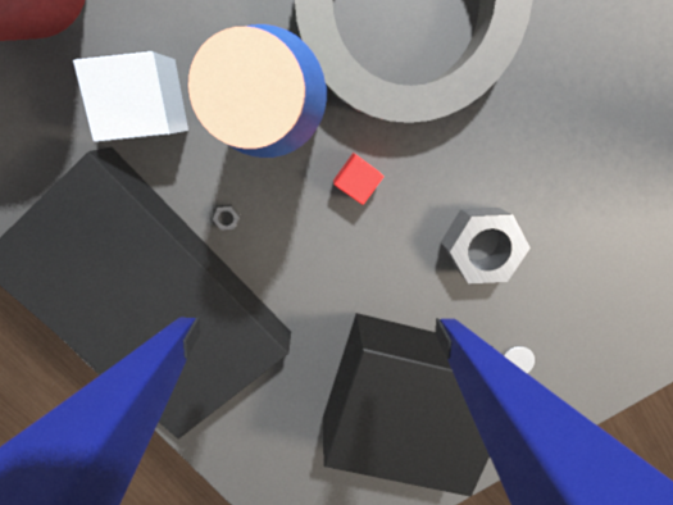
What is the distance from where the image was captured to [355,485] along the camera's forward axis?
1.075 ft

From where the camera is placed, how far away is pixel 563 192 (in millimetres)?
271

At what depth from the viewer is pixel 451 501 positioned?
33.5 centimetres

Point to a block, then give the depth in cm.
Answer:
(358, 178), 24.5 cm

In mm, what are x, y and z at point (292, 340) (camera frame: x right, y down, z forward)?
(-27, 55, 292)

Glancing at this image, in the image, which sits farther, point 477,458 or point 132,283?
point 477,458

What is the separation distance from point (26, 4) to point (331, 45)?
125mm

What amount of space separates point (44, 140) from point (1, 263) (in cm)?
6.9

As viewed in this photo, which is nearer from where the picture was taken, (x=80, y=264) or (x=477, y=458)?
(x=80, y=264)

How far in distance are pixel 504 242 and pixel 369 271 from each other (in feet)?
0.259

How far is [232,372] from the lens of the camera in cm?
26.5

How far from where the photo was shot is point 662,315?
0.297 m

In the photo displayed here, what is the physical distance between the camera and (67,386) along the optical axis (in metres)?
1.091

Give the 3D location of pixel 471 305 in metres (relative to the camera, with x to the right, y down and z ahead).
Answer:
(0.083, 0.033, 0.290)

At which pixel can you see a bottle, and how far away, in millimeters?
[258, 90], 122 millimeters

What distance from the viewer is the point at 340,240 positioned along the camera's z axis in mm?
274

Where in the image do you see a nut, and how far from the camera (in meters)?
(221, 222), 0.263 meters

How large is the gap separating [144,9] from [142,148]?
6.9 centimetres

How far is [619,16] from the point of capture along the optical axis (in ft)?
0.801

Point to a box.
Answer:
[135,285]
